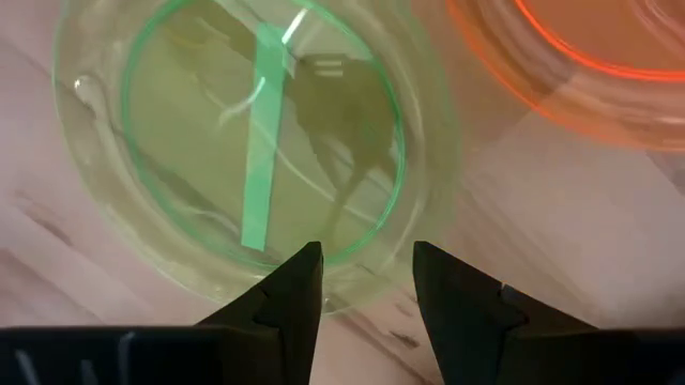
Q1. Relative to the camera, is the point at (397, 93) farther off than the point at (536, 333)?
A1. yes

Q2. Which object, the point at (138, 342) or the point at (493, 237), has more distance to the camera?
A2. the point at (493, 237)

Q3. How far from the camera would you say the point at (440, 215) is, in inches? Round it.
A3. 6 inches

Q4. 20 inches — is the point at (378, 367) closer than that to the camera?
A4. yes

